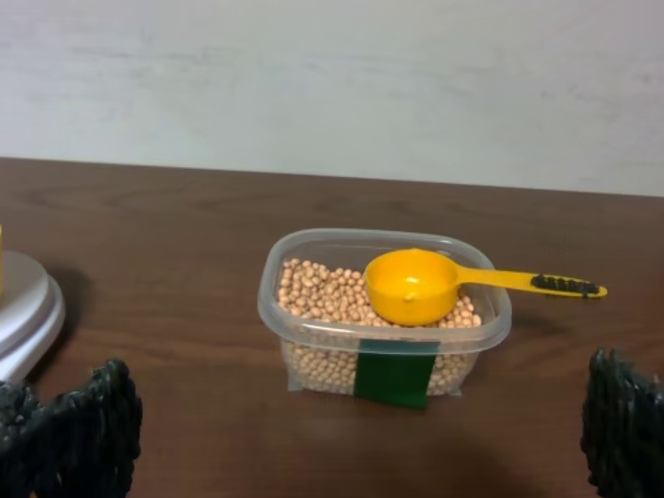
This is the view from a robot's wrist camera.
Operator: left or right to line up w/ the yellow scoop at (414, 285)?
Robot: Right, that's it.
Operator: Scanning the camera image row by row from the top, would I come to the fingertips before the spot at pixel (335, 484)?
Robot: Yes.
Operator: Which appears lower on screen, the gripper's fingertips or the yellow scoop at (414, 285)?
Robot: In the image, the gripper's fingertips appear lower than the yellow scoop at (414, 285).
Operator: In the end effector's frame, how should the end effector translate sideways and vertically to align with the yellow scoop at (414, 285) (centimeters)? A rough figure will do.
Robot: Move 4 centimeters to the right and 8 centimeters down.
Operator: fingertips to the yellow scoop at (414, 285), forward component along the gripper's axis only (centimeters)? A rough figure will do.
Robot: About 19 centimeters, forward only.
